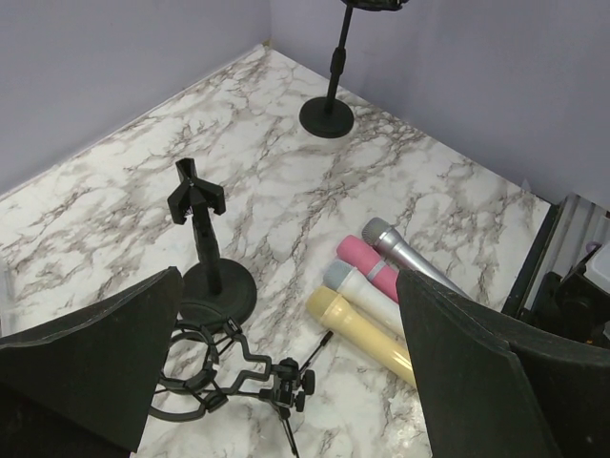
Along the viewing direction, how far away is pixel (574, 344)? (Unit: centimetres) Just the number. 7.4
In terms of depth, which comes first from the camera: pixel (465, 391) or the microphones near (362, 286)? pixel (465, 391)
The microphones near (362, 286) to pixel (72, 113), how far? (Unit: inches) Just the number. 21.3
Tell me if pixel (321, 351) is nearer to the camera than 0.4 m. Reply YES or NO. NO
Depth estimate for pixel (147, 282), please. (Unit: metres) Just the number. 0.126
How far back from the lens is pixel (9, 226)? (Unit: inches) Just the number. 21.6
